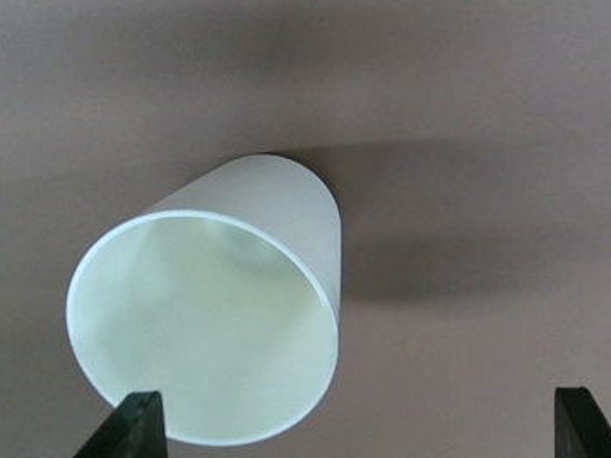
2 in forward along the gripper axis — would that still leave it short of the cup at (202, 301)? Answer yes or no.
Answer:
Yes.
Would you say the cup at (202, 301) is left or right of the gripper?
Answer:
With the gripper as reference, the cup at (202, 301) sits to the left.
